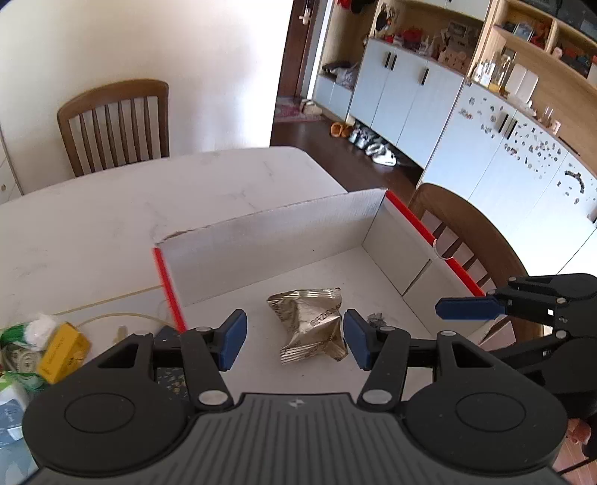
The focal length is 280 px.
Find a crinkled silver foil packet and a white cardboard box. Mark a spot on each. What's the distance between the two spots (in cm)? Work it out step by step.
Crinkled silver foil packet: at (312, 325), depth ≈ 26.7 cm
White cardboard box: at (299, 239), depth ≈ 33.1 cm
Difference in the image plane ≈ 8.7 cm
Depth difference = 33.1 − 26.7 = 6.4 cm
Total distance = √(difference in the image plane² + depth difference²) = √(8.7² + 6.4²) = 10.8 cm
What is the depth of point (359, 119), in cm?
234.3
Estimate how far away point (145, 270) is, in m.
0.326
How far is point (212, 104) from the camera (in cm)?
107.5
